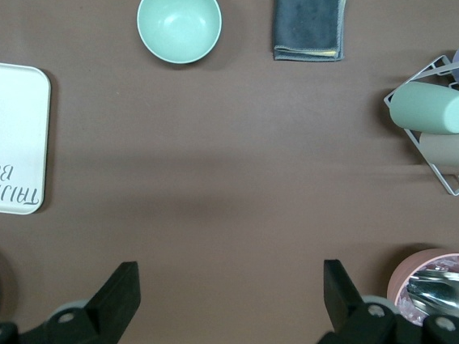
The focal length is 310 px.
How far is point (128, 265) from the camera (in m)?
0.143
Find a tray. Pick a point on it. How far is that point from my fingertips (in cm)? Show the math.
Where the fingertips would meet: pixel (232, 265), depth ≈ 16.4 cm
Tray: pixel (21, 88), depth ≈ 55.0 cm
Forward = object depth - fingertip depth = 55.0 - 16.4 = 38.6 cm
Right of the fingertips ≈ -40.0 cm
Down from the fingertips ≈ -17.1 cm
Straight-line distance = √(forward² + right² + down²) = √(38.6² + (-40.0)² + (-17.1)²) = 58.2 cm
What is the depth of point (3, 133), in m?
0.557
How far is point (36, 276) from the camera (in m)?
0.582
